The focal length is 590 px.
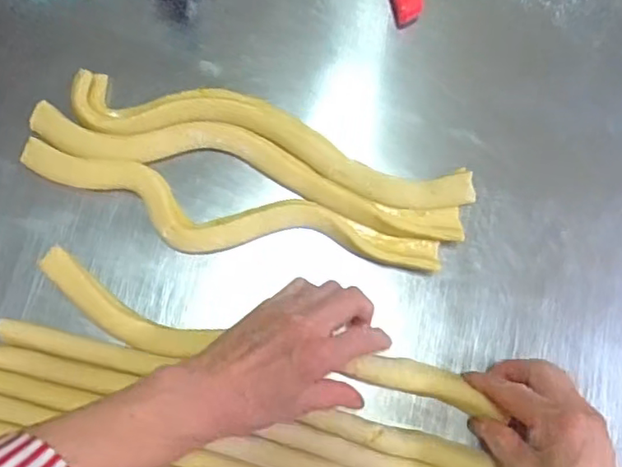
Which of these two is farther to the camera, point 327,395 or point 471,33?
point 471,33

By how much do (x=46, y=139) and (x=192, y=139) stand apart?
0.115 metres

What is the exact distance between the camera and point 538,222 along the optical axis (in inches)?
19.45

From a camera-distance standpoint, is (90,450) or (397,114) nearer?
(90,450)

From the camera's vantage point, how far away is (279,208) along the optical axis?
18.52 inches

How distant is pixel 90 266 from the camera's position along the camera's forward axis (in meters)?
0.468

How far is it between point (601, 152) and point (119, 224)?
40.6 cm

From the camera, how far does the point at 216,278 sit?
47.1cm

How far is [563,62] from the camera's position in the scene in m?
0.523

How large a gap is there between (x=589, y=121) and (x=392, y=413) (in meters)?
0.299

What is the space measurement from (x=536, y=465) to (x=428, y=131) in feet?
0.895

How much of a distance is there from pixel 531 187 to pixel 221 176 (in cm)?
26.0

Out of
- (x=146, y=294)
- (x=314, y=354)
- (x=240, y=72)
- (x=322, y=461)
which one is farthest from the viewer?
(x=240, y=72)

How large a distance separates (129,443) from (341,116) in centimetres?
31.4

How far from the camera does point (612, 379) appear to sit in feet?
1.541

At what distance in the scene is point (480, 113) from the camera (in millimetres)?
513

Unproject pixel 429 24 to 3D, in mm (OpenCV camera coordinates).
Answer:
(104, -185, 526)

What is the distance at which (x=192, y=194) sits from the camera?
48.8 cm

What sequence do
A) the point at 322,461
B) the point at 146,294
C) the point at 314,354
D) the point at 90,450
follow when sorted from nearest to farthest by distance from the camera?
the point at 90,450
the point at 314,354
the point at 322,461
the point at 146,294

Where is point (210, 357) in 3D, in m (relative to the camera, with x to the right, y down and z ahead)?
(-0.065, 0.080, 0.383)

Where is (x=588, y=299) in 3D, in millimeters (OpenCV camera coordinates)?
(225, 54, 482)

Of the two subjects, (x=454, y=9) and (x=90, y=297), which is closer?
(x=90, y=297)

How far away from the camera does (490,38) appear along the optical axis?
525 millimetres
